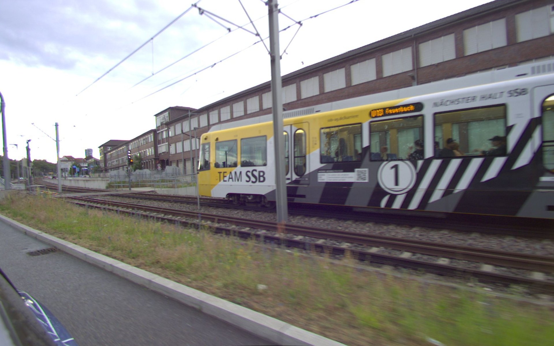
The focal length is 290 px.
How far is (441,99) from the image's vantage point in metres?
7.24

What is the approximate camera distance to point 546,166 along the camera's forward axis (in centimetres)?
596

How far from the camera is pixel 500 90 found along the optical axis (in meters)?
6.47

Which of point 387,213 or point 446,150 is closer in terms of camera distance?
point 446,150

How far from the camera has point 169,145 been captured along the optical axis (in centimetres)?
7437

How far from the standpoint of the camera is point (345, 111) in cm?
896

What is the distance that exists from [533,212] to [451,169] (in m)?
1.77

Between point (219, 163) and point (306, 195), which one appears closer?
point (306, 195)

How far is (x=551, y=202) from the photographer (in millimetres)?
5921

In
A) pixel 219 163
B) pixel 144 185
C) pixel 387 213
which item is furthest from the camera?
pixel 144 185

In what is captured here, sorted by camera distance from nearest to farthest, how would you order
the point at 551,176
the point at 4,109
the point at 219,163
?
the point at 551,176 → the point at 219,163 → the point at 4,109

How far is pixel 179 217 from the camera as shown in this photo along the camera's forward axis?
11478 mm

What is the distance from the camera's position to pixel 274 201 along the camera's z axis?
35.7 feet

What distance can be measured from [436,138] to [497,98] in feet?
4.71

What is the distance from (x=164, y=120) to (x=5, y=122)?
215 ft

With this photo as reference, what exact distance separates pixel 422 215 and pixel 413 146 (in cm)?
179

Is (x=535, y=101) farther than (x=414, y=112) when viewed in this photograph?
No

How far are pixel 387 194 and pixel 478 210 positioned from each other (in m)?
2.09

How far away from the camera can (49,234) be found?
23.9 feet

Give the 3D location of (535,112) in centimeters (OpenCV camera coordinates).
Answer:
(556, -123, 608)

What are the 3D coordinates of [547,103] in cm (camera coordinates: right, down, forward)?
(571, -139, 598)

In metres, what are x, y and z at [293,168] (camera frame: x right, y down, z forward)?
(0.75, -0.13, 10.19)

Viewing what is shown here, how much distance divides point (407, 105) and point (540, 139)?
2843mm
